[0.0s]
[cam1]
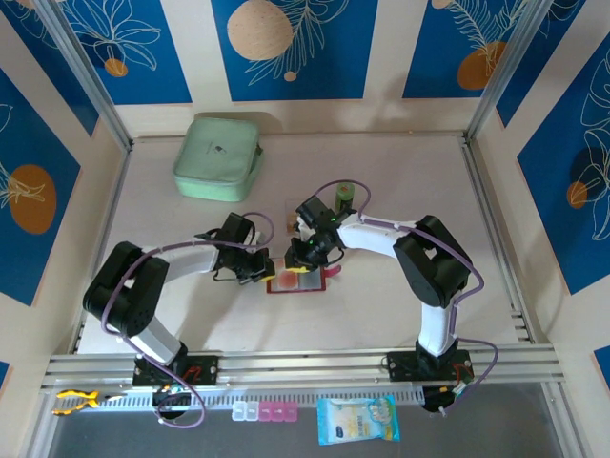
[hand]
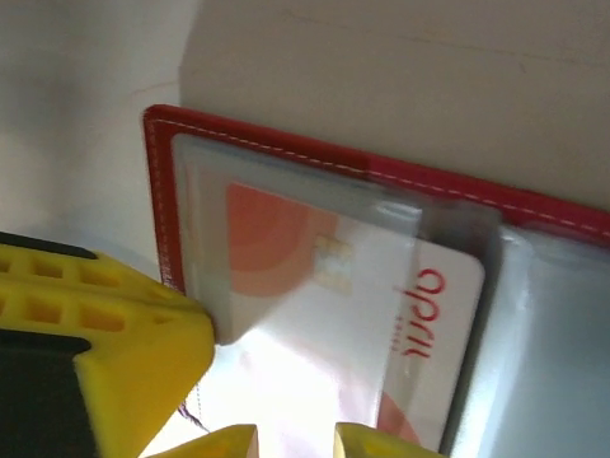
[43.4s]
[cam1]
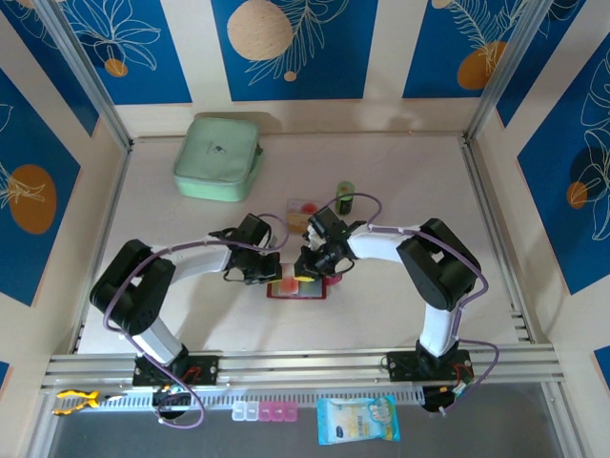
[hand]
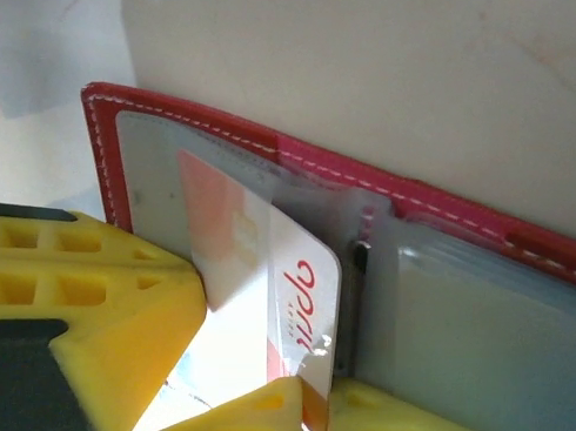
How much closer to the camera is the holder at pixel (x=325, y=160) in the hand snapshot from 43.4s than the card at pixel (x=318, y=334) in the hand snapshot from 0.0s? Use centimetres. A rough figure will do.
3

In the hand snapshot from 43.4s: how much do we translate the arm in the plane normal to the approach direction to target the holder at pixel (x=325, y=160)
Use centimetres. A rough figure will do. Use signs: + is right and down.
[0, -5]

